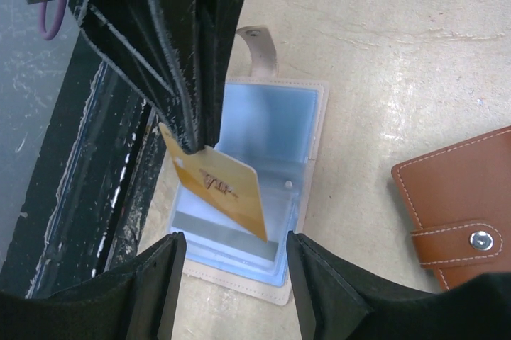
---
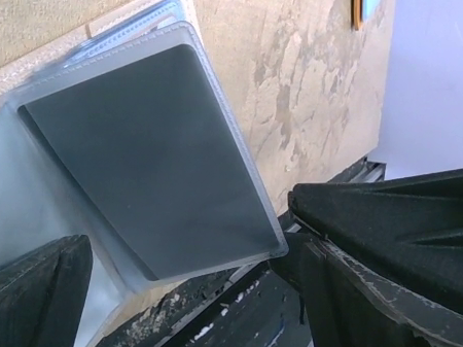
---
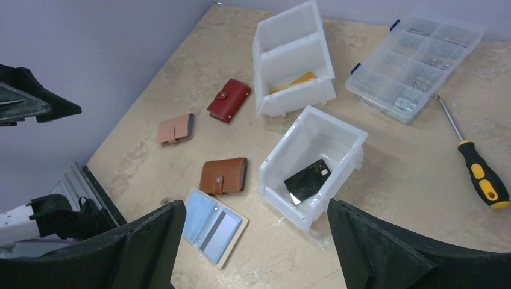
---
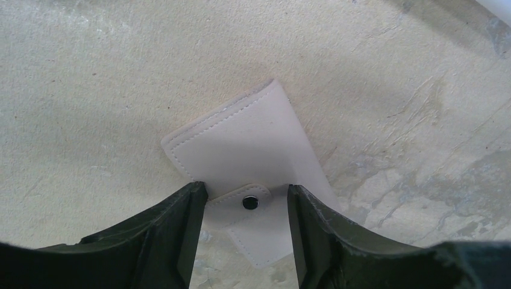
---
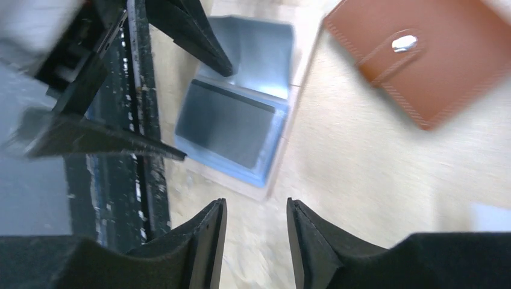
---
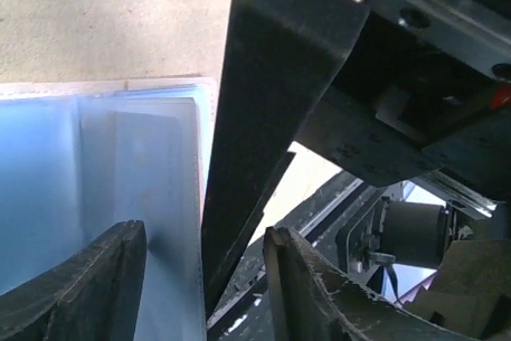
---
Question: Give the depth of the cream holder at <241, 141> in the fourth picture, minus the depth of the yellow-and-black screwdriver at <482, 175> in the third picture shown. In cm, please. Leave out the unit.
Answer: -21.2

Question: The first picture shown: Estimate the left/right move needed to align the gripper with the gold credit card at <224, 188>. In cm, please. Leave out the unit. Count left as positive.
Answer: 0.6

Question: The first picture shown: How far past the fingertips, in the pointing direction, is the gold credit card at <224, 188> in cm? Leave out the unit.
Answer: 2.7

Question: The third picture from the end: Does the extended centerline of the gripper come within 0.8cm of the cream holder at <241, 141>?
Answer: no

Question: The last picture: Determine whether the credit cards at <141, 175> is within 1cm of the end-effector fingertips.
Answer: no

